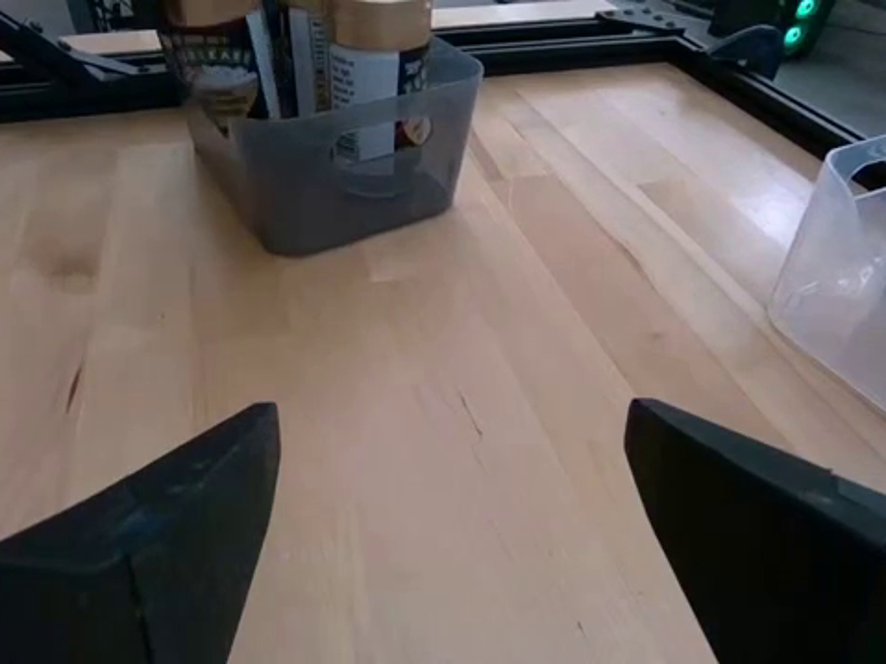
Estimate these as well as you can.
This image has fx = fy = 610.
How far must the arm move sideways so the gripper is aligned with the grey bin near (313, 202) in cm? left 5.4
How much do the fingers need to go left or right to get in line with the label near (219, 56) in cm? left 10.7
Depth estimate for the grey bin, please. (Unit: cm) 31.5
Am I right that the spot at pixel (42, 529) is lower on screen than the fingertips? yes
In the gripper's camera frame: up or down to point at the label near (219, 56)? up
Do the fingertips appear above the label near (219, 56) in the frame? no
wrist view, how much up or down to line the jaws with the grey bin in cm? up 0.9
